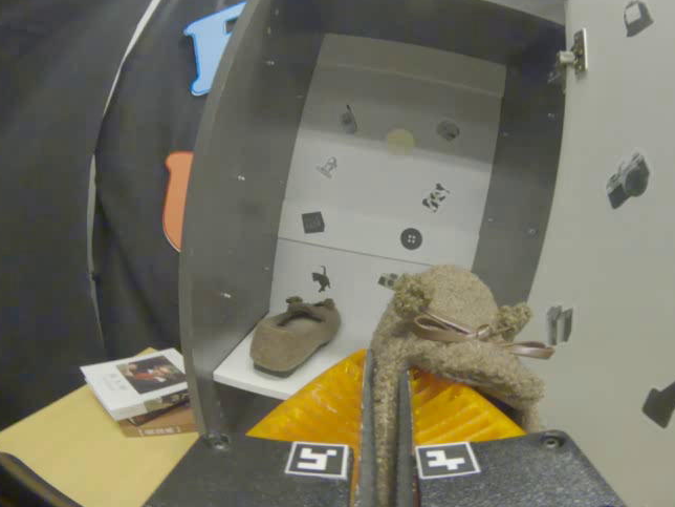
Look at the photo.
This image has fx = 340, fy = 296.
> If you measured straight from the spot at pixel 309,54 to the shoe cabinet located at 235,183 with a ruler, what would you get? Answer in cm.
The real-world distance between the spot at pixel 309,54 and the shoe cabinet located at 235,183 is approximately 31.1 cm.
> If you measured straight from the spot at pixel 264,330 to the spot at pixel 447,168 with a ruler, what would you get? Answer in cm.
The real-world distance between the spot at pixel 264,330 and the spot at pixel 447,168 is approximately 41.6 cm.
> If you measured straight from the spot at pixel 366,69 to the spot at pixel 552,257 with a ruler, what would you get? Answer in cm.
The real-world distance between the spot at pixel 366,69 and the spot at pixel 552,257 is approximately 48.9 cm.
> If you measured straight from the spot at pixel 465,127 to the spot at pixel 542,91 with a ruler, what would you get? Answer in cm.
The real-world distance between the spot at pixel 465,127 and the spot at pixel 542,91 is approximately 20.0 cm.
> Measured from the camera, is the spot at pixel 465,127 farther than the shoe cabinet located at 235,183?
yep
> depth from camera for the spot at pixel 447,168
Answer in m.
The spot at pixel 447,168 appears at a camera distance of 0.551 m.
